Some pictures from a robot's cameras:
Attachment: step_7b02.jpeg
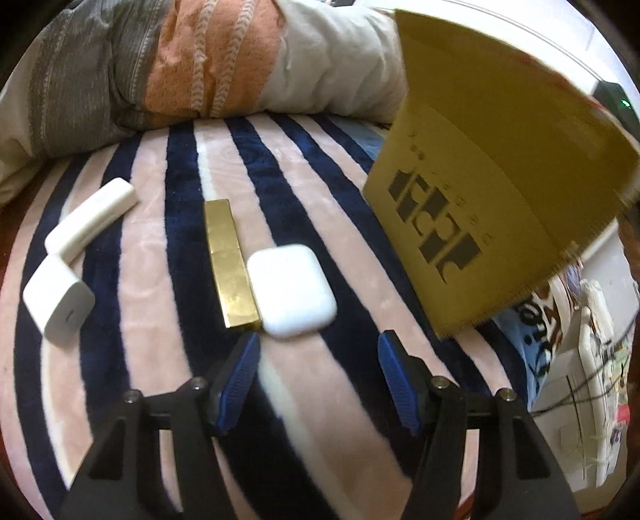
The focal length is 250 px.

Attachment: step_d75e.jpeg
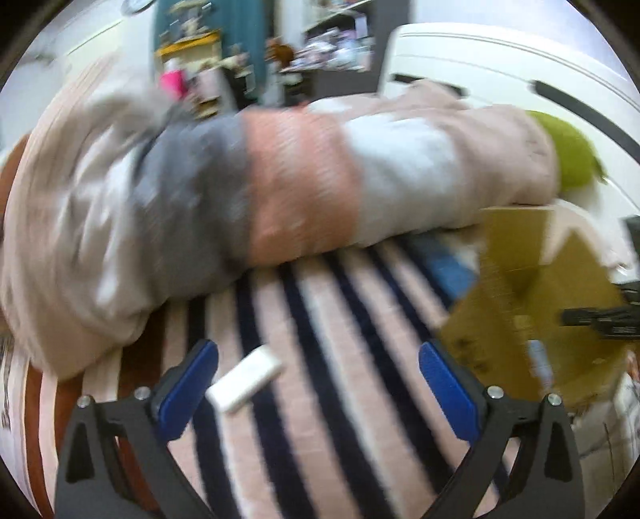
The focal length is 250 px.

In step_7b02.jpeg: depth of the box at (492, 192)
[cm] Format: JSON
{"estimate_cm": 10.1}
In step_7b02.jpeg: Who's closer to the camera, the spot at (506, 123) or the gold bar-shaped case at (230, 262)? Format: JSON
{"estimate": "spot at (506, 123)"}
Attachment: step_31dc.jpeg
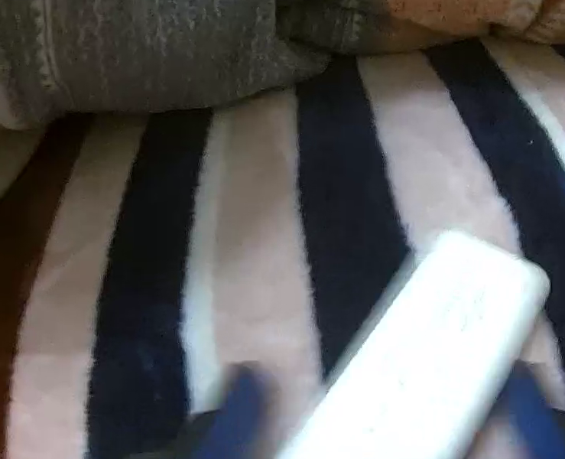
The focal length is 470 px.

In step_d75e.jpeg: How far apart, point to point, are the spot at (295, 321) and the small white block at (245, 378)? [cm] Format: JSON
{"estimate_cm": 9.7}
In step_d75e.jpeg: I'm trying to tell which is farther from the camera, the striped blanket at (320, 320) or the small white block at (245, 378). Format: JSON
{"estimate": "striped blanket"}
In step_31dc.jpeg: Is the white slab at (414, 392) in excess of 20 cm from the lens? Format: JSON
{"estimate": false}
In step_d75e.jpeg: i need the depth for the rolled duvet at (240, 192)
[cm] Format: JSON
{"estimate_cm": 25.6}
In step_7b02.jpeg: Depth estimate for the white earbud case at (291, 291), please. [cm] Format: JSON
{"estimate_cm": 12.6}
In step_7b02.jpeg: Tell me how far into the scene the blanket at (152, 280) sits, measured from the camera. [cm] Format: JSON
{"estimate_cm": 11.9}
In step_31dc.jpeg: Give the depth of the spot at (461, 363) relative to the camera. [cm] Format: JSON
{"estimate_cm": 10.6}
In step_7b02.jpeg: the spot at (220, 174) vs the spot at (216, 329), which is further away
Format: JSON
{"estimate": "spot at (220, 174)"}
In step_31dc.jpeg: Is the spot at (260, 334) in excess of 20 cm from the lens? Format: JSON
{"estimate": false}
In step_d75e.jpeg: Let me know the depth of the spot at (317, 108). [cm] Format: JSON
{"estimate_cm": 100.3}
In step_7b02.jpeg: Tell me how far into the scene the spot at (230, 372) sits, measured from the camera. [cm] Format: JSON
{"estimate_cm": 7.8}
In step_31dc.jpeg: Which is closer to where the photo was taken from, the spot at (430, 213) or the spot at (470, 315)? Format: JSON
{"estimate": "spot at (470, 315)"}
